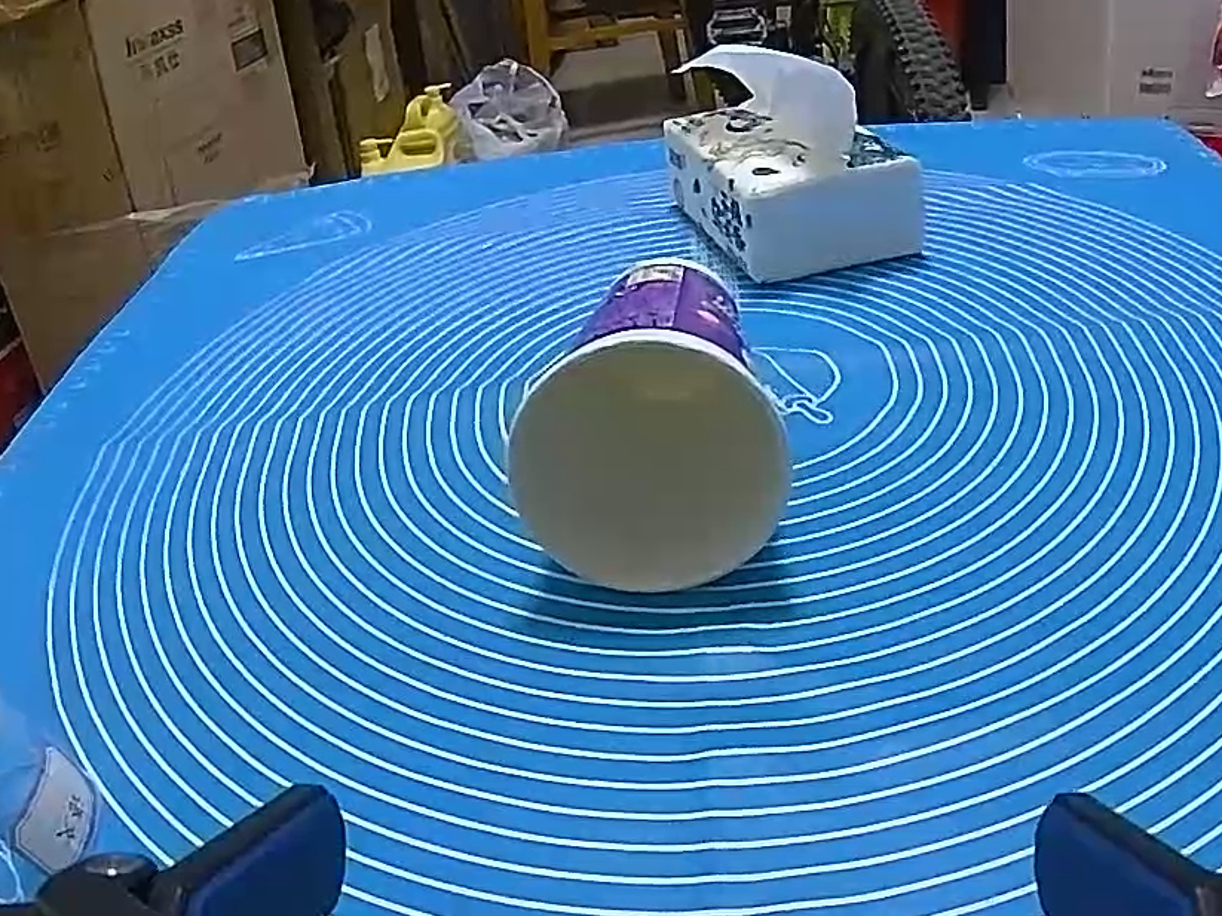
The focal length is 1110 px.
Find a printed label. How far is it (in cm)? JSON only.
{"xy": [55, 829], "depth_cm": 25.2}
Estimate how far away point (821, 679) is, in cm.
30.0
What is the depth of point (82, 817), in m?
0.264
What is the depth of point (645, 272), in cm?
38.7
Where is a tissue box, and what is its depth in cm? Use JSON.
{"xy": [749, 186], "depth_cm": 48.0}
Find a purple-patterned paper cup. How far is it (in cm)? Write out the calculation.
Pixel: (649, 474)
Edge pixels: (510, 484), (765, 389)
Apparent size = sqrt((765 - 510)**2 + (484 - 389)**2) = 272 px
Real size ~ 7.8 cm
Distance = focal length * real size / apparent size = 1110 * 7.8 / 272 = 31.8 cm
